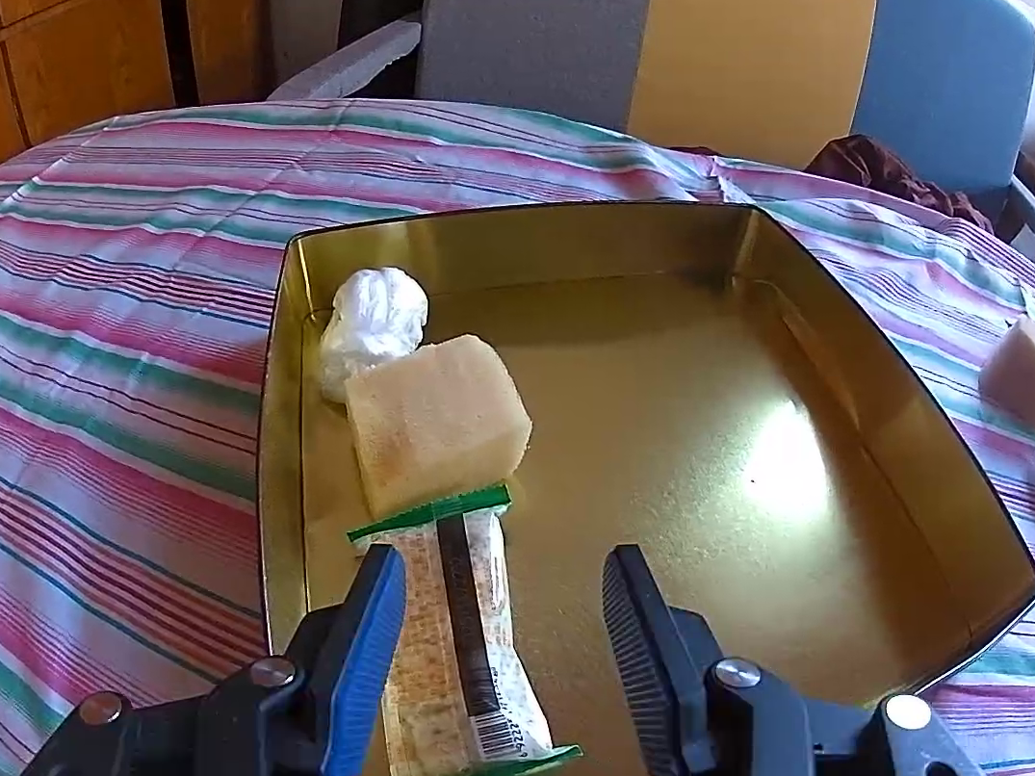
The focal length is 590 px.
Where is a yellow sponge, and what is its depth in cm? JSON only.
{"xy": [438, 418], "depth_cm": 22.3}
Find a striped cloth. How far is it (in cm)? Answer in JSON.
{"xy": [32, 396], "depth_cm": 26.4}
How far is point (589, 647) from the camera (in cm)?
20.1
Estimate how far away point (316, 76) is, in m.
0.658
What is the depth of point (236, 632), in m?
0.194
